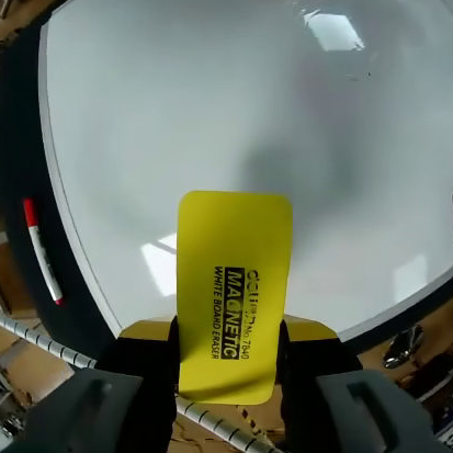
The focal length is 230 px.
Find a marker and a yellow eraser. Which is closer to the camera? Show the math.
Marker: at (58, 295), depth ~ 22.7 cm
Yellow eraser: at (234, 235), depth ~ 9.0 cm
Compare the depths: 9.0 < 22.7
Closer to the camera: yellow eraser
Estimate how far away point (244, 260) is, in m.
0.089
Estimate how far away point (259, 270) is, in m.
0.089
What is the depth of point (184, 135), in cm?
19.5
